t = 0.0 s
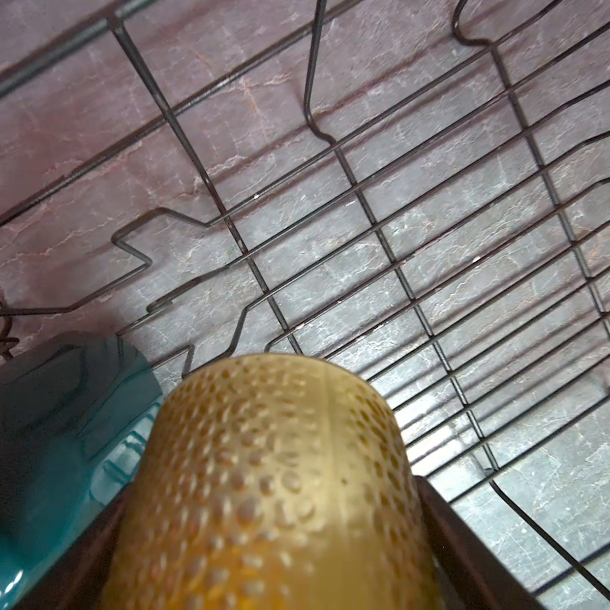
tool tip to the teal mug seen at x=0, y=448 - 0.085 metres
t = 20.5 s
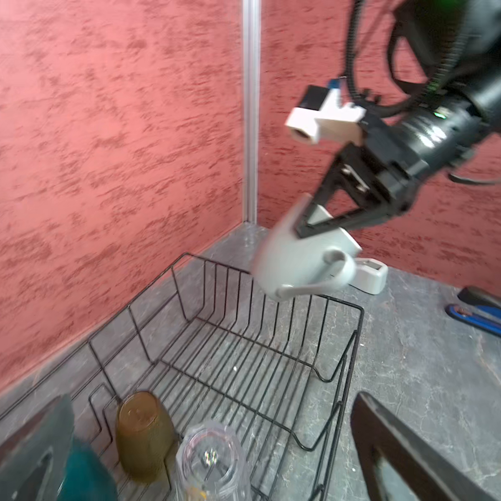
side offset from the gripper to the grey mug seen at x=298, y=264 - 0.089 metres to the right
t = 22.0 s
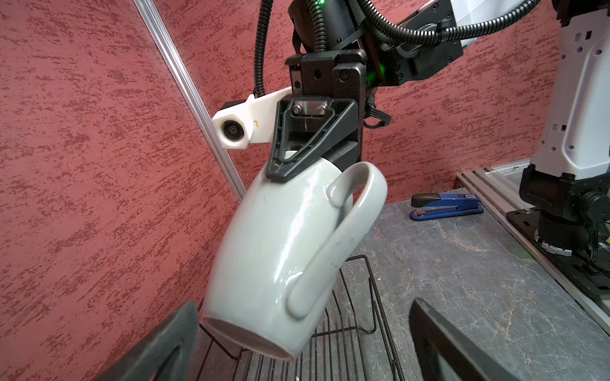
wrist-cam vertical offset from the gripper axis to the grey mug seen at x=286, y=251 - 0.015 metres up
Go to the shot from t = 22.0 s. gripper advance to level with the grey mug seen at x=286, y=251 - 0.019 metres
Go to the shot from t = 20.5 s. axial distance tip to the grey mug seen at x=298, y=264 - 0.186 metres
